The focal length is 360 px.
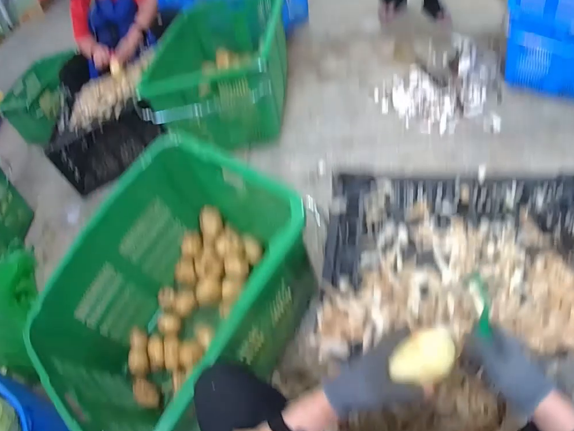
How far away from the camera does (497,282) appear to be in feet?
1.73

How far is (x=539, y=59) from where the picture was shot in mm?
931

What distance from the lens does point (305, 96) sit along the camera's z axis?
1.35m

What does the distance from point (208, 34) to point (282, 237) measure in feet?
4.24

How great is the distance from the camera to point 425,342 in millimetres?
331

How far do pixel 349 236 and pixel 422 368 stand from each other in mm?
353

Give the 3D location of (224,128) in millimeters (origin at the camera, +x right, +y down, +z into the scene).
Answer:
(-221, -280, 1160)

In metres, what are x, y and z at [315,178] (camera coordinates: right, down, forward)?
(0.088, -0.114, 1.105)

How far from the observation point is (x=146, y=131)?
1.39 metres

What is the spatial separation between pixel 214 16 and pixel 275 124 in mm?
763

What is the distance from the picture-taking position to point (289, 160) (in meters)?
1.18

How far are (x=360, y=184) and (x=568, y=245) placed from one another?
0.44m

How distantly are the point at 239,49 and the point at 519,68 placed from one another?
120.3cm

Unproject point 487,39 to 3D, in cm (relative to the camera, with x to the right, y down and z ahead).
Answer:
(85.4, -78.3, 124.2)

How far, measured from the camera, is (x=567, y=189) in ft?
1.86

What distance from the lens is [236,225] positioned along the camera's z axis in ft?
3.23

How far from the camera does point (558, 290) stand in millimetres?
467
